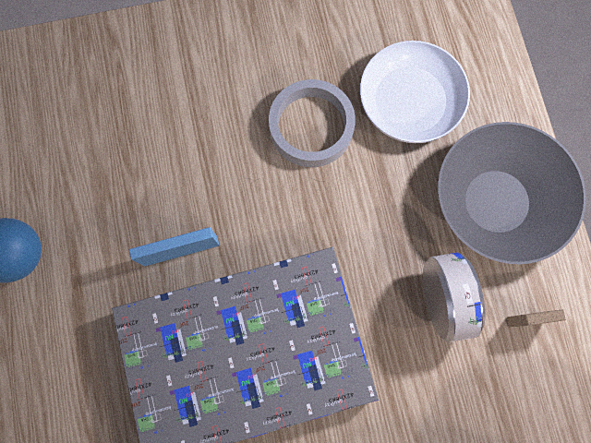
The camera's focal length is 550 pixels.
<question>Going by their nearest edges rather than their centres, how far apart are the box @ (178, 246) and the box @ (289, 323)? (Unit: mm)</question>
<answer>39</answer>
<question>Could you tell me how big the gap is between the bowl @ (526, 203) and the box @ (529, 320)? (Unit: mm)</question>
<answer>49</answer>
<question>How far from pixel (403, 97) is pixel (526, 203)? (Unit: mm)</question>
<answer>181</answer>
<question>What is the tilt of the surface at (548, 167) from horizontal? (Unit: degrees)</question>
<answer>47</answer>
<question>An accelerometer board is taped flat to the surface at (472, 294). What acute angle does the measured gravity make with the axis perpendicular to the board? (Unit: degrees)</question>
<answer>3</answer>
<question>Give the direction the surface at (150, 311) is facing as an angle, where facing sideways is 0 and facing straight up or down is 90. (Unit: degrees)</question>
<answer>90</answer>
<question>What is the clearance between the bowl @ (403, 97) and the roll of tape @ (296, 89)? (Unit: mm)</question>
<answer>11</answer>
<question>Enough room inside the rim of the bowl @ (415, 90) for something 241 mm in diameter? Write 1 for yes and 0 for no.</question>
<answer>0</answer>
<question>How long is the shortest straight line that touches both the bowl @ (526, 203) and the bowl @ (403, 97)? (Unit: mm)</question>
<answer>19</answer>
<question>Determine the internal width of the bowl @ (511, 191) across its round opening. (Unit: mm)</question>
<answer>147</answer>
